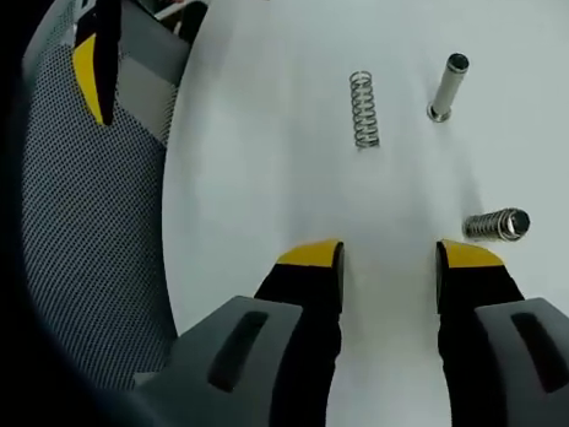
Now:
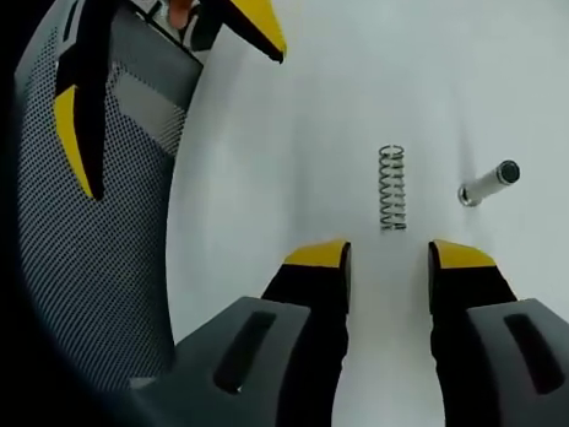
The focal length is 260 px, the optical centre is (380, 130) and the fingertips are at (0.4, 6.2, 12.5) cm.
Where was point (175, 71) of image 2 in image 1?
[168, 53]
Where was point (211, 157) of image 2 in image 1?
[203, 140]
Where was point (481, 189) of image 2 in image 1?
[445, 95]
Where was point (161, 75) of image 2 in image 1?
[156, 55]
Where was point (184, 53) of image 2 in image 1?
[175, 38]
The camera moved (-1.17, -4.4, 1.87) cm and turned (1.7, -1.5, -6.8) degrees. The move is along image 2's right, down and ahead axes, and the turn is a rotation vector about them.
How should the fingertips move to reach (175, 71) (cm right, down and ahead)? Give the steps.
Match in image 1: (168, 53)
Lens distortion: too large to triangulate
Depth ≈ 18.1 cm
Right of the camera ≈ -18.9 cm
Down from the camera ≈ -5.4 cm
From the fingertips = (right, down, depth) - fingertips = (-18.9, -5.4, 18.1) - (0.4, 6.2, 12.5) = (-19.3, -11.6, 5.6) cm
Between the fingers? no
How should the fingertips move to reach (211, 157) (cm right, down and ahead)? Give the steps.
Match in image 1: (203, 140)
Lens distortion: too large to triangulate
Depth ≈ 16.4 cm
Right of the camera ≈ -12.6 cm
Down from the camera ≈ 2.1 cm
From the fingertips = (right, down, depth) - fingertips = (-12.6, 2.1, 16.4) - (0.4, 6.2, 12.5) = (-13.0, -4.1, 3.9) cm
Between the fingers? no
